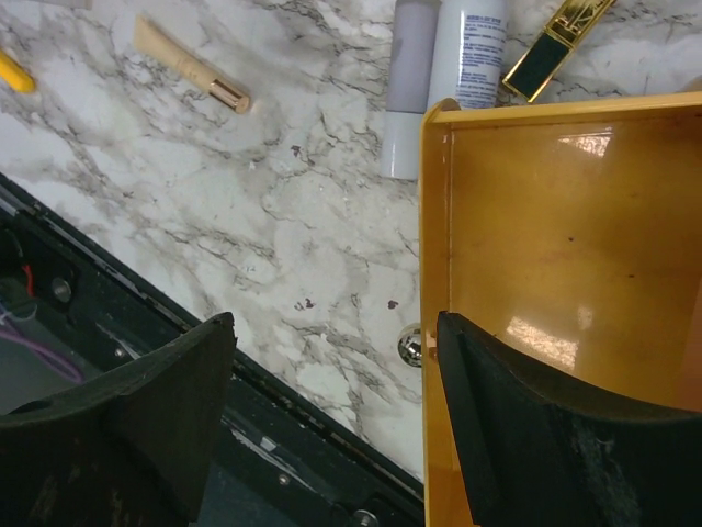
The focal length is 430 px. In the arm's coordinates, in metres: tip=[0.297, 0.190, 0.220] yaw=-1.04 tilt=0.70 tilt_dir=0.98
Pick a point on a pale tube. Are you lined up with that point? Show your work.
Pale tube: pixel (151, 43)
Going straight down, the gripper lands at: (439, 229)
Error right in the image: about -0.251 m
Error up in the image: about 0.157 m
Image right, in the arm's axes = (cos(yaw), sin(yaw)) = (cos(-1.04), sin(-1.04)) = (0.506, -0.862)
Image up, in the arm's axes = (-sin(yaw), cos(yaw)) = (0.862, 0.506)
Move = error right * image right + error up * image up = -0.251 * (0.506, -0.862) + 0.157 * (0.862, 0.506) = (0.008, 0.296) m
Target = tip + move = (0.297, 0.190) + (0.008, 0.296) = (0.305, 0.486) m
Length of the move = sqrt(0.008^2 + 0.296^2) = 0.296 m
Lined up (within 0.02 m)? 0.296 >= 0.02, so no
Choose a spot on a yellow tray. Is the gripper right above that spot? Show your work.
Yellow tray: pixel (562, 209)
Going straight down, the gripper lands at: (439, 229)
Error right in the image: about 0.077 m
Error up in the image: about 0.030 m
Image right, in the arm's axes = (cos(yaw), sin(yaw)) = (cos(-1.04), sin(-1.04)) = (0.506, -0.862)
Image up, in the arm's axes = (-sin(yaw), cos(yaw)) = (0.862, 0.506)
Move = error right * image right + error up * image up = 0.077 * (0.506, -0.862) + 0.030 * (0.862, 0.506) = (0.065, -0.051) m
Target = tip + move = (0.297, 0.190) + (0.065, -0.051) = (0.362, 0.139) m
Length of the move = sqrt(0.065^2 + (-0.051)^2) = 0.083 m
Lined up (within 0.02 m)? 0.083 >= 0.02, so no
